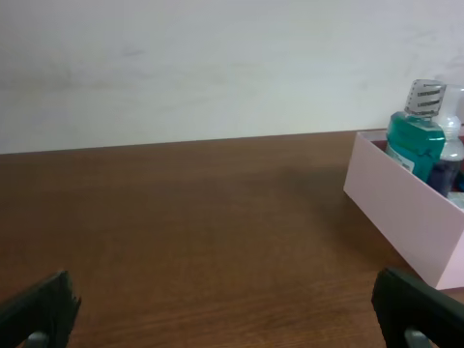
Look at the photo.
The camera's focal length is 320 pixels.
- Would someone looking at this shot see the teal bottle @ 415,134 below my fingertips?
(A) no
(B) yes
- (A)
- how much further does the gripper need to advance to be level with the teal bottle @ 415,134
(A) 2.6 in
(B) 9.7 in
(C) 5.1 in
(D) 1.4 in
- (B)
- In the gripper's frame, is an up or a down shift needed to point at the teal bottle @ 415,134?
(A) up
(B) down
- (B)
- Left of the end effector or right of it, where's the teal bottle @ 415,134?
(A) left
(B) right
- (B)
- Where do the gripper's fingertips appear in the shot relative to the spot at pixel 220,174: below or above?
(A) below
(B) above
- (A)
